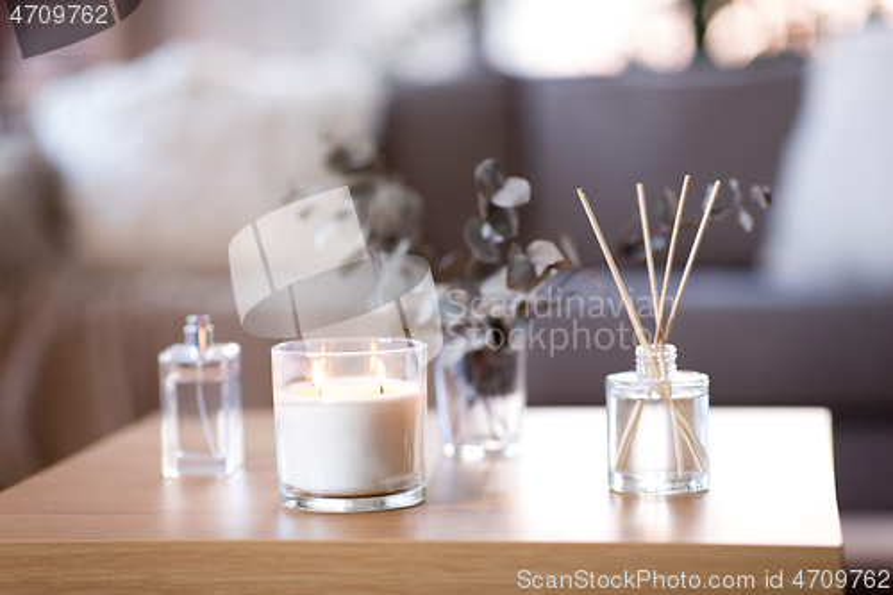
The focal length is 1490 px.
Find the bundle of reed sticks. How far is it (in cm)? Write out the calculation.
Location: (659, 329)
Edges: (642, 186), (681, 476)
Apparent span = sqrt((681 - 642)^2 + (476 - 186)^2) = 293 px
Physical span: about 18.3 cm
Depth = focal length * physical span / apparent span = 1490 * 18.3 / 293 = 93.1 cm
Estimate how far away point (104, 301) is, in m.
1.78
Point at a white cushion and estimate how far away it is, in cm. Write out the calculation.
Location: (195, 147)
Edges: (66, 183), (381, 93)
Apparent span = sqrt((381 - 66)^2 + (183 - 93)^2) = 328 px
Physical span: about 42.9 cm
Depth = focal length * physical span / apparent span = 1490 * 42.9 / 328 = 194.9 cm
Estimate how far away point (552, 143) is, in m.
2.16
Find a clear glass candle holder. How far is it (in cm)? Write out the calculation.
Location: (350, 424)
Edges: (350, 338), (350, 511)
Apparent span = 511 - 338 = 173 px
Physical span: about 10.7 cm
Depth = focal length * physical span / apparent span = 1490 * 10.7 / 173 = 92.2 cm
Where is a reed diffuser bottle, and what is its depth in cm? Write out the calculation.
Location: (656, 379)
Edges: (642, 186), (656, 494)
Apparent span = sqrt((656 - 642)^2 + (494 - 186)^2) = 308 px
Physical span: about 19.3 cm
Depth = focal length * physical span / apparent span = 1490 * 19.3 / 308 = 93.4 cm
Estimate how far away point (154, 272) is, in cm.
189.6
